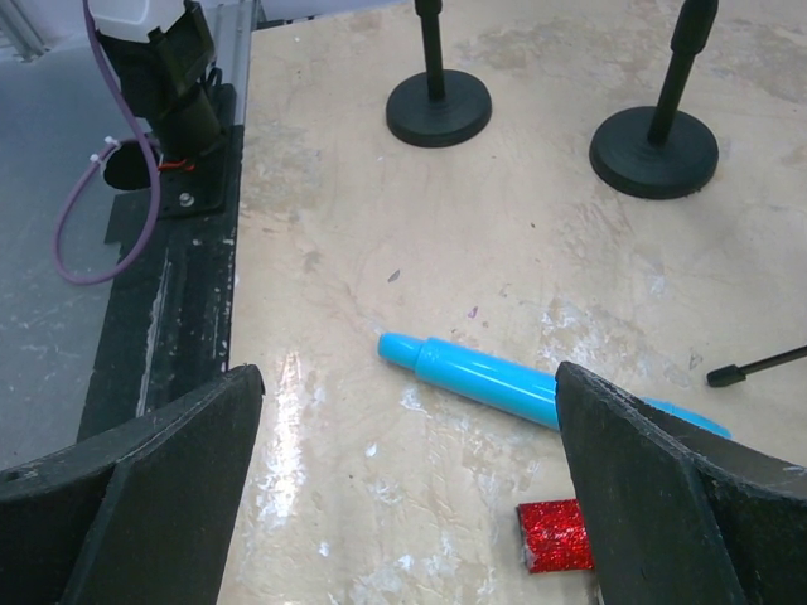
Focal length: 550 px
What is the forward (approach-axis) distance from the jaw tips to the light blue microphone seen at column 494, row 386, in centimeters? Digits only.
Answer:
13.2
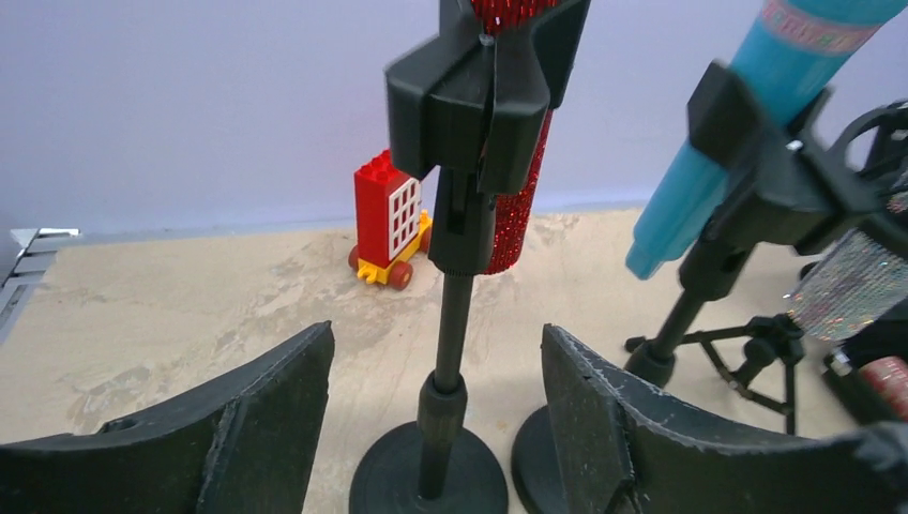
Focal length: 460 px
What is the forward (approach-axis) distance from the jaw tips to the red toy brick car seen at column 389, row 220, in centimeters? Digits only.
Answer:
21.9
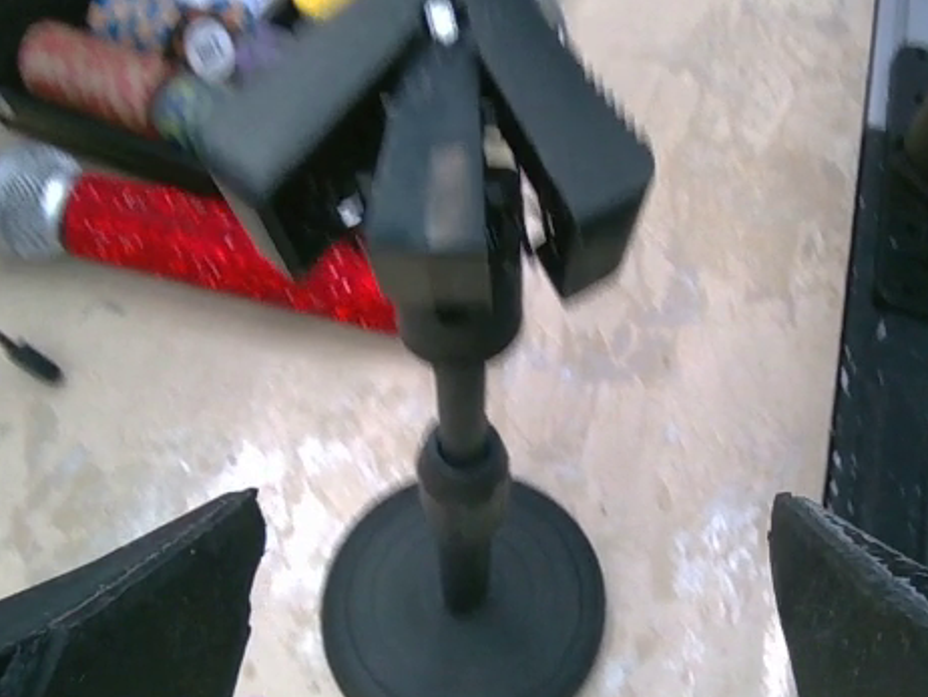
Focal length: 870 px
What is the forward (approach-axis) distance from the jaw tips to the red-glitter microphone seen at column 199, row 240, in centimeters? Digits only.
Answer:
21.1
